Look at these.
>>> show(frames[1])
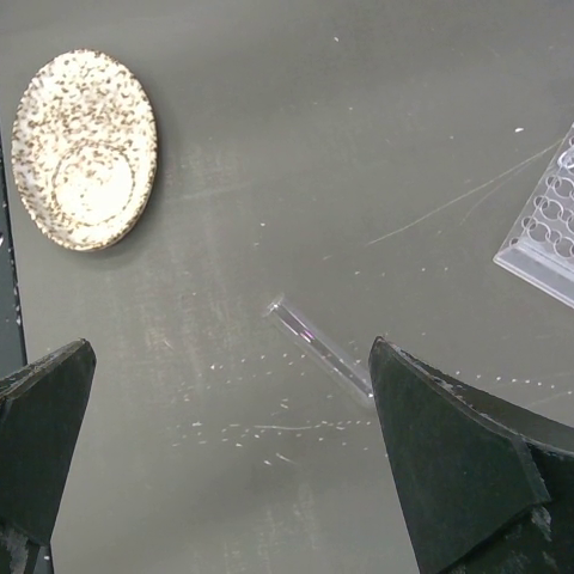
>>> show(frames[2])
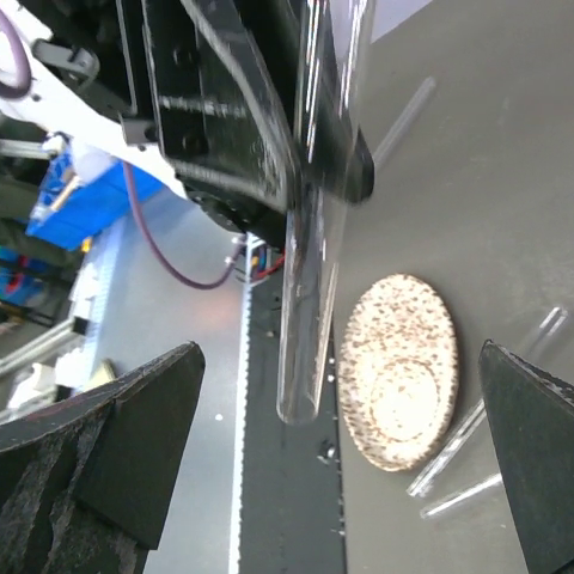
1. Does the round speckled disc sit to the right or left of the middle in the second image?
right
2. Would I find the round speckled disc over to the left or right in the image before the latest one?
left
